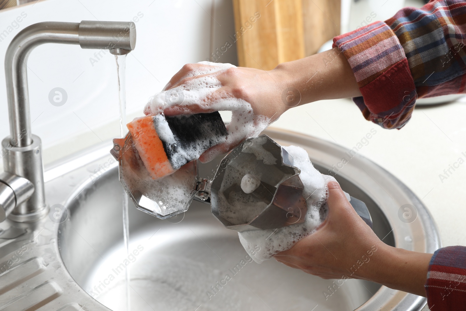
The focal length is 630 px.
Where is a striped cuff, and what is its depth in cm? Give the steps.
Location: (379, 74)
Endpoints: (362, 28), (400, 128)
Size in pixels = sqrt((400 - 362)**2 + (128 - 28)**2) = 107 px
Real size ~ 12.7 cm
Distance = focal length * real size / size in pixels = 630 * 12.7 / 107 = 74.8 cm
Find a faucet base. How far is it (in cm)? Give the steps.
Location: (29, 216)
Endpoints: (10, 219), (48, 212)
Size in pixels = sqrt((48 - 10)**2 + (219 - 212)**2) = 39 px
Real size ~ 4.7 cm
Distance = focal length * real size / size in pixels = 630 * 4.7 / 39 = 75.9 cm
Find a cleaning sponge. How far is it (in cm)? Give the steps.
Location: (175, 140)
Endpoints: (136, 148), (225, 128)
Size in pixels = sqrt((225 - 136)**2 + (148 - 128)**2) = 91 px
Real size ~ 8.8 cm
Distance = focal length * real size / size in pixels = 630 * 8.8 / 91 = 60.9 cm
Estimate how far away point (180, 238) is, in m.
0.94
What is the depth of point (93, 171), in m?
0.86
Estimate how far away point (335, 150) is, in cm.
92.9
